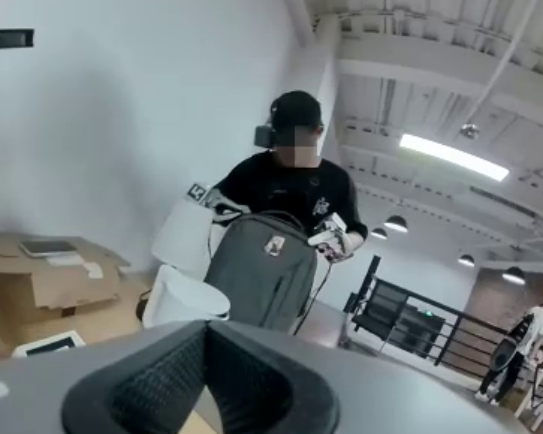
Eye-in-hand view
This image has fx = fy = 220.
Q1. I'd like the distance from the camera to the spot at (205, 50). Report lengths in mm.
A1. Its depth is about 802 millimeters.

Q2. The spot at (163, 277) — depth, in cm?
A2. The spot at (163, 277) sits about 44.3 centimeters away.

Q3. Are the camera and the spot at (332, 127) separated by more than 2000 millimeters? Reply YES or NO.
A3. YES

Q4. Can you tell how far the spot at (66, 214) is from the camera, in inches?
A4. About 19.5 inches from the camera.

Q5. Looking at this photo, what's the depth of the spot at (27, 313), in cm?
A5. That's 28.8 centimeters.

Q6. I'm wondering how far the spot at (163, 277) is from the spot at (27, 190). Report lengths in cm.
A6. Just about 45.5 centimeters.

